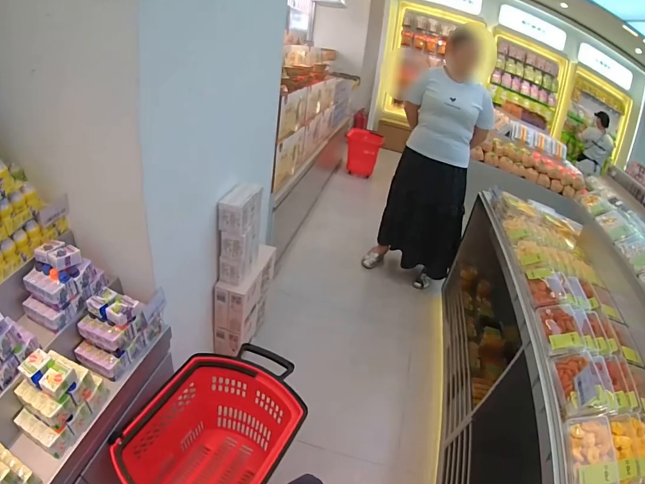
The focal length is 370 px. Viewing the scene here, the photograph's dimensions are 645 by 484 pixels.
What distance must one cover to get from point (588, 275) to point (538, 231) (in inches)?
11.66

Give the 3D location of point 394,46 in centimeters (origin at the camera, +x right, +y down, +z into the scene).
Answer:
(123.7, -308.7, 515.8)

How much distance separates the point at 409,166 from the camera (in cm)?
200.7

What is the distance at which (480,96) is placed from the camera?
1.834 metres

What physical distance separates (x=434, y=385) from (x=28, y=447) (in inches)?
62.86

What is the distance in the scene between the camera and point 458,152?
1.870m

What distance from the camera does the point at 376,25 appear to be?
478.3 centimetres

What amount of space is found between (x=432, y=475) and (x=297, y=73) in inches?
80.63

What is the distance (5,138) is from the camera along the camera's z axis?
73.5 cm

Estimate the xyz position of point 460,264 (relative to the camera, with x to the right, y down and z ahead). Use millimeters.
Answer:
(814, 112, 2044)

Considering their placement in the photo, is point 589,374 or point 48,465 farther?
point 589,374

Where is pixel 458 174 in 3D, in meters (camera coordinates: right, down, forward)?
(0.758, -0.381, 1.923)

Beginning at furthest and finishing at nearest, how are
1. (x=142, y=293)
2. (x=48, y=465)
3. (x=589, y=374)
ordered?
(x=142, y=293)
(x=589, y=374)
(x=48, y=465)

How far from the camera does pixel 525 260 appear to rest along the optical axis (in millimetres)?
1179

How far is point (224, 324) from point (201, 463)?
54.3 cm

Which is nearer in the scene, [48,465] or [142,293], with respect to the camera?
[48,465]

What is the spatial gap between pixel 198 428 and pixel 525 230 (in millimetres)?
1471

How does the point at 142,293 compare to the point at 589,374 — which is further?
the point at 142,293

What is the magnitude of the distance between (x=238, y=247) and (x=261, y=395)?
49.2cm

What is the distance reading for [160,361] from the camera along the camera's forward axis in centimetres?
89.0

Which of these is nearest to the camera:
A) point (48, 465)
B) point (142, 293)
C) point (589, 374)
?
point (48, 465)

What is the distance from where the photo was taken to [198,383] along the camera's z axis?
3.135ft

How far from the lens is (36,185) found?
2.543 feet
